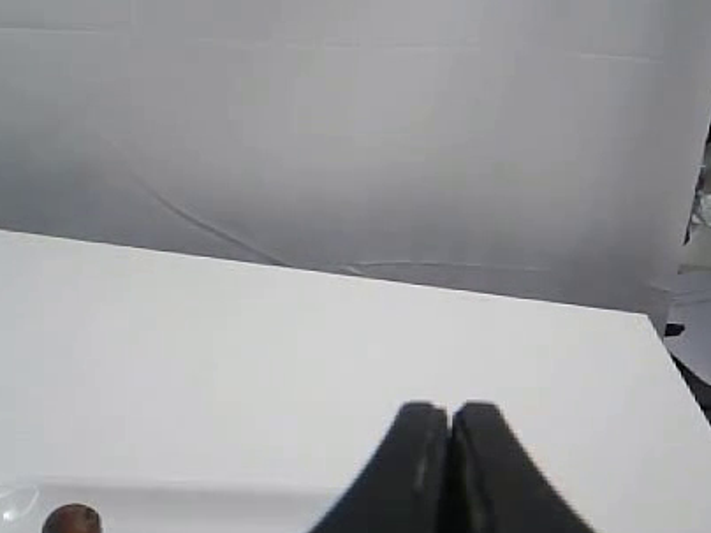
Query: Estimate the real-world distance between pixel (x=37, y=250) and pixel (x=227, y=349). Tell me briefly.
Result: Looks like 19.5 cm.
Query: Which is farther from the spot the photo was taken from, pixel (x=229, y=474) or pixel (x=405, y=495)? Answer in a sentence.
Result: The farther one is pixel (x=229, y=474).
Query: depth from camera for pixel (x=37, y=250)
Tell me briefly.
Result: Approximately 68.2 cm.
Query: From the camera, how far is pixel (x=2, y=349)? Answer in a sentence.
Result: The depth is 54.8 cm.
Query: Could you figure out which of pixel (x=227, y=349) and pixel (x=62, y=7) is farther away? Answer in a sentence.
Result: Pixel (x=62, y=7) lies farther out.
